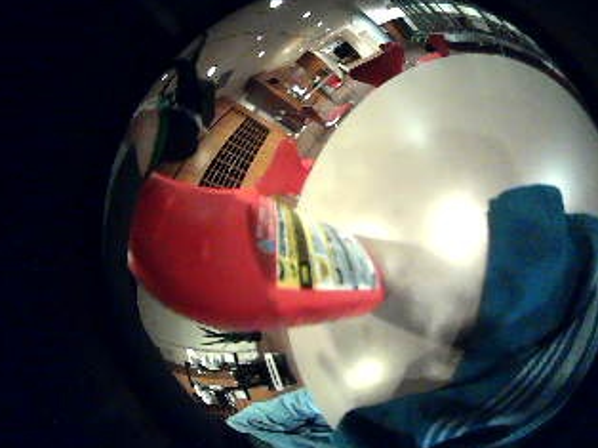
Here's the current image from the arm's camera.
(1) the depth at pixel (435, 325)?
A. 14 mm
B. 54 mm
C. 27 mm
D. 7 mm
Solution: B. 54 mm
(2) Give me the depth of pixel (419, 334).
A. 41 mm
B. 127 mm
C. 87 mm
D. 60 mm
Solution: D. 60 mm
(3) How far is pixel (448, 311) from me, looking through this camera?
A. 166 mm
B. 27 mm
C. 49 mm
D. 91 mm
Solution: C. 49 mm
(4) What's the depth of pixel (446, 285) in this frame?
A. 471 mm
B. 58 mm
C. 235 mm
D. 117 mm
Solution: B. 58 mm
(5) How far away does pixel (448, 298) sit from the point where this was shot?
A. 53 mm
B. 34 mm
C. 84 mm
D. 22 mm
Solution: A. 53 mm
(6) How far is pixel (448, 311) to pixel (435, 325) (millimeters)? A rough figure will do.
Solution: 14 mm
